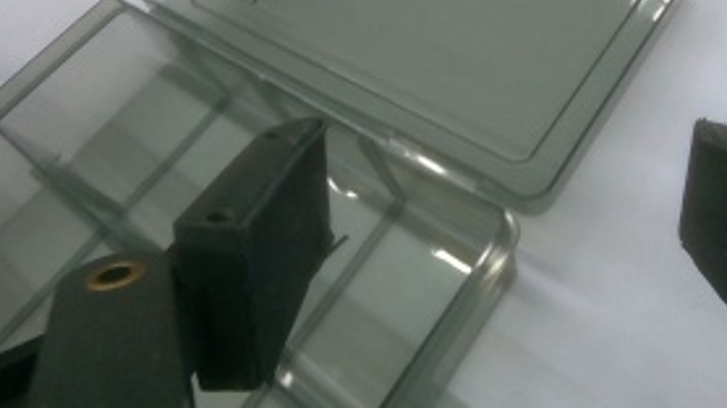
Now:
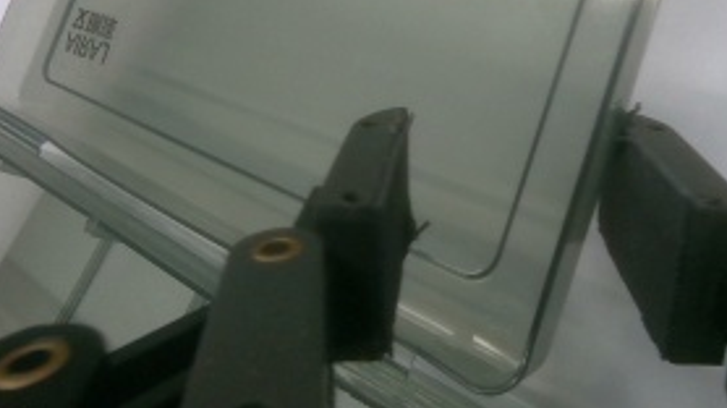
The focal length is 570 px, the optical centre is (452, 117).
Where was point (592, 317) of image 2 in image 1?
[572, 208]
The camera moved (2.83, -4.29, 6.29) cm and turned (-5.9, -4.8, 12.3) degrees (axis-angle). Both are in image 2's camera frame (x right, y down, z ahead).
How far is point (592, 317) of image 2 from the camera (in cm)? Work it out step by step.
Match in image 1: (572, 208)
Lens distortion: small
With the camera's turn undone = (572, 208) rotated by (5.9, 4.8, -12.3) degrees = (632, 117)
Parallax in y = 117 - 317 = -200 px
Pixels from centre = 117 - 117 = 0 px
Depth = (focal length · move down - pixels from centre · move ahead) / parallax = (570 · (-4.29) - 0 · 6.29) / (-200) = (-2445.3 - 0) / (-200) = -2445.3 / (-200) = 12.2 cm
